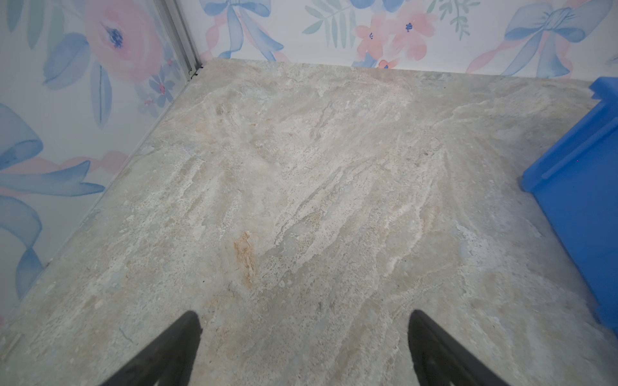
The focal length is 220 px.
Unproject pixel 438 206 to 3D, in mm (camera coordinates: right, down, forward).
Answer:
(154, 11, 249)

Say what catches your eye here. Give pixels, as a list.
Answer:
- bin (575, 187)

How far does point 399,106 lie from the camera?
13.90 inches

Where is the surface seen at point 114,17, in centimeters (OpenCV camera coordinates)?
(-28.4, -25.1, 32.4)

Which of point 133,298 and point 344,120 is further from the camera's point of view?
point 344,120

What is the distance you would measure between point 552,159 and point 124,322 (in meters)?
0.44

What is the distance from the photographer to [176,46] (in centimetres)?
44.9

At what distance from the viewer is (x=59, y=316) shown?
196 millimetres

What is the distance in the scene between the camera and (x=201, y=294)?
20.3 cm

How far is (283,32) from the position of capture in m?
0.42

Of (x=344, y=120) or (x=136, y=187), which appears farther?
(x=344, y=120)

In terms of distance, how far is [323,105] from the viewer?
36.0 cm

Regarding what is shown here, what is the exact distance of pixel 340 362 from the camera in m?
0.17

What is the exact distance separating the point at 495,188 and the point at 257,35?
470mm

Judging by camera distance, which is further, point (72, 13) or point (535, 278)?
point (72, 13)

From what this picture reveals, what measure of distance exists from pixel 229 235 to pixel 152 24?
41.2 cm

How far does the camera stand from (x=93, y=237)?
0.783ft

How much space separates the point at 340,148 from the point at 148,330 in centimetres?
27.8
